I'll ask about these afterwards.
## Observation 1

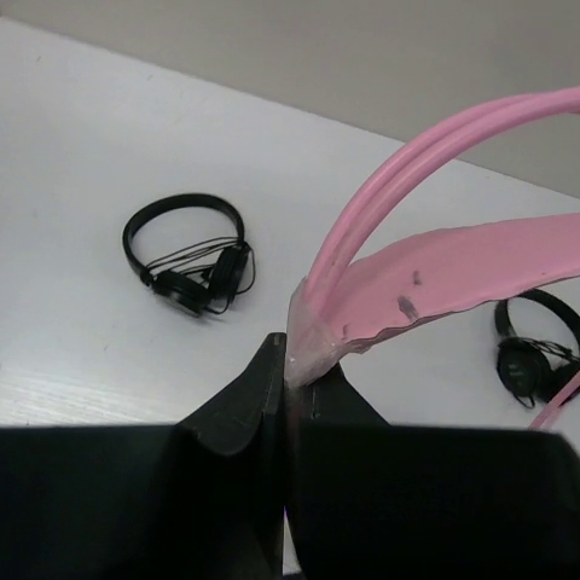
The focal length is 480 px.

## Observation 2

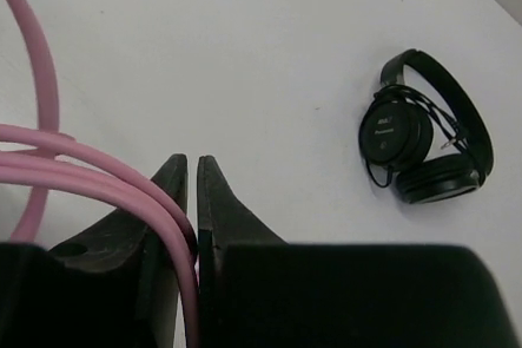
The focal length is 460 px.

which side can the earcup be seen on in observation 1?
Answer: left
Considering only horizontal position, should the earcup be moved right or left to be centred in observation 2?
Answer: left
